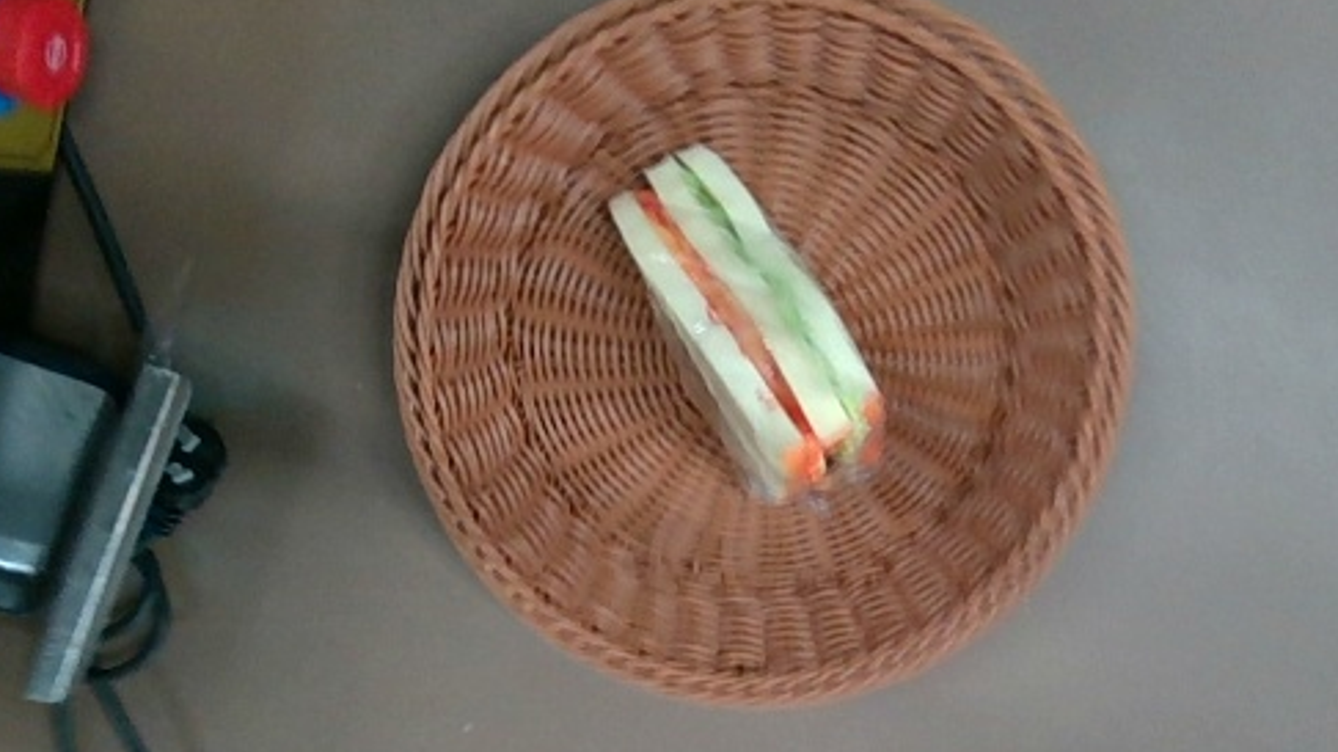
Q1. Give your best guess for how wide the basket is.
A1. I'd say 0.292 metres.

